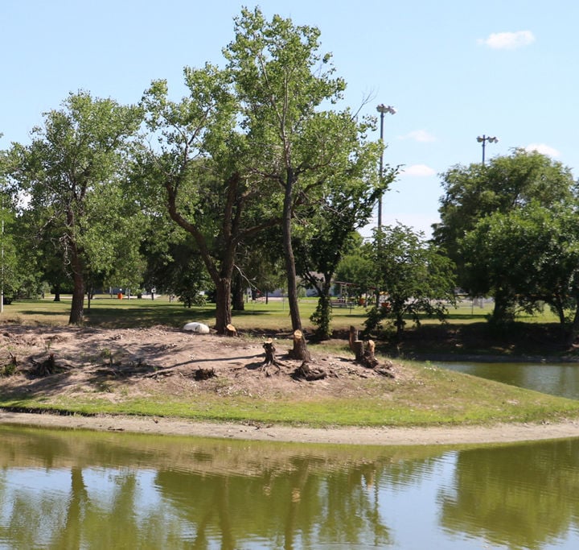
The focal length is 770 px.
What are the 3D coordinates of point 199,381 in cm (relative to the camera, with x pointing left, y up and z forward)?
(285, -337, 2441)

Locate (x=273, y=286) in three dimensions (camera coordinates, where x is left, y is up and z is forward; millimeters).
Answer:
(1382, -993, 67688)

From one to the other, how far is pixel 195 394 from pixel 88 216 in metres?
18.0

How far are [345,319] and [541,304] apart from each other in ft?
47.3

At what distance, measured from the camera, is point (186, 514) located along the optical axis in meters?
12.9

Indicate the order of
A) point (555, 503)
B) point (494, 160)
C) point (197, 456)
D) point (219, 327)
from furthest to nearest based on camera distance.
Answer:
point (494, 160), point (219, 327), point (197, 456), point (555, 503)

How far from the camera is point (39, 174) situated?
37938 mm

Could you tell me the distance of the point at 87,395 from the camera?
929 inches

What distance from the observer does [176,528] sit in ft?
39.8

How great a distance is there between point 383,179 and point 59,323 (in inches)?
928

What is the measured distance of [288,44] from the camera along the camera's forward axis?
2539 centimetres

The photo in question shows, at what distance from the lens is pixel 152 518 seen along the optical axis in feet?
41.5

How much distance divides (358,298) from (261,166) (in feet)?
89.9

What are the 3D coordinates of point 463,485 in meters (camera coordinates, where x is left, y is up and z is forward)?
(-3.58, -4.31, 15.77)

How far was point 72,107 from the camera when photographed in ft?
126

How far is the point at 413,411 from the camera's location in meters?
23.2

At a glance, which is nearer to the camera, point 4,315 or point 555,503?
point 555,503

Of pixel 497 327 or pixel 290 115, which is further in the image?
pixel 497 327

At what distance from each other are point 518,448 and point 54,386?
46.5 ft

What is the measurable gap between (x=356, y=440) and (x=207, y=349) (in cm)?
834

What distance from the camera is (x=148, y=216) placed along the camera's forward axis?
4072cm

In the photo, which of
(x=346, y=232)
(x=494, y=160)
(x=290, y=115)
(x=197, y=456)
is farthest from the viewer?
(x=494, y=160)

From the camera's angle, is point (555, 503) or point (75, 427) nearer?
point (555, 503)
